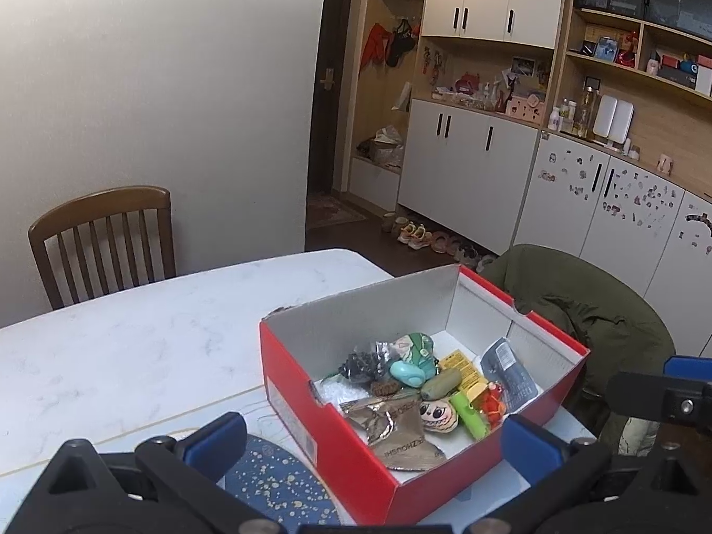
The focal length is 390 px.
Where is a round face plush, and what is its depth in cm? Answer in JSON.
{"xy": [438, 416], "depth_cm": 39.0}
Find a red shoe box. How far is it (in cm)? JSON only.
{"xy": [450, 305], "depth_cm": 53.9}
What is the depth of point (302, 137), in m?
1.278
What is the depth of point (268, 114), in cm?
114.9
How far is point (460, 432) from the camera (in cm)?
41.1
